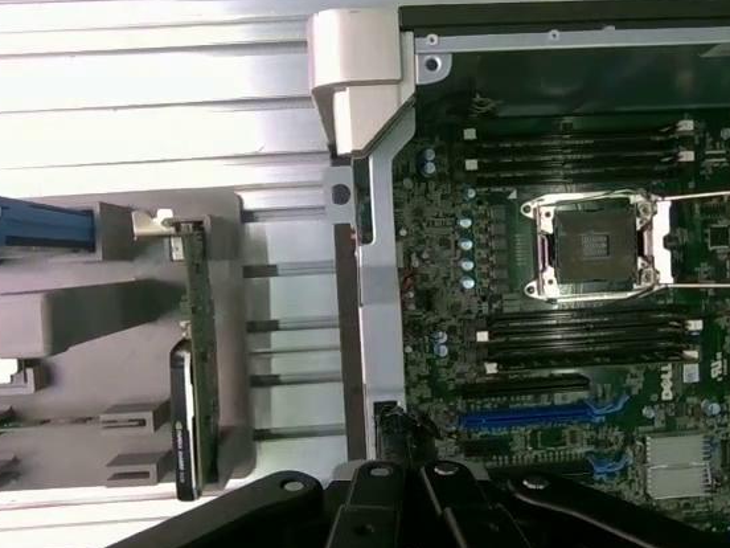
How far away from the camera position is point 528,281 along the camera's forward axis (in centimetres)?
35.8

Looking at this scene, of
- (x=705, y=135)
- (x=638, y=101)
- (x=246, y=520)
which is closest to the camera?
(x=246, y=520)

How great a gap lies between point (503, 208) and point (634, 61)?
130mm

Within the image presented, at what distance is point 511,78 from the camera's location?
0.838ft

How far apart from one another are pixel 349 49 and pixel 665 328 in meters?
0.293

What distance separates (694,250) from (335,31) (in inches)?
11.76

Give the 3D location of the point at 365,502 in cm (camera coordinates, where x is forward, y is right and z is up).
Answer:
(9.5, 0.0, -4.2)

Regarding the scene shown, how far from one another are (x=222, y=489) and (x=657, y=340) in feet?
1.024

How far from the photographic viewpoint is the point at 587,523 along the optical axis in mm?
89

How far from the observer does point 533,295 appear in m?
0.358

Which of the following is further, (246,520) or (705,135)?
(705,135)

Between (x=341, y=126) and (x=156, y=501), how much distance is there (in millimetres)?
317

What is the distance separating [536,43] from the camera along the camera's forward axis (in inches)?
8.16

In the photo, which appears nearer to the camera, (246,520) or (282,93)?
(246,520)

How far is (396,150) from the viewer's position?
22.3 cm

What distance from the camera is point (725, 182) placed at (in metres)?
0.356

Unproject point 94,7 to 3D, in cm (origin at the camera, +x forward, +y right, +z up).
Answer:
(37.2, -19.2, 18.9)

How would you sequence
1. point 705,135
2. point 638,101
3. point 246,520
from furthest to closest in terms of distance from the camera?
point 705,135 > point 638,101 > point 246,520

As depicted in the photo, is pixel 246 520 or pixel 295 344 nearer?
pixel 246 520

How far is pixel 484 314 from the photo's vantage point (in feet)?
1.177

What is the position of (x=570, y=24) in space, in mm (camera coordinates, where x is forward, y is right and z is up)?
(206, 83, 101)

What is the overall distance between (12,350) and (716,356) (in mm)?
427

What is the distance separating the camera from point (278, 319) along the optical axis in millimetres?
379
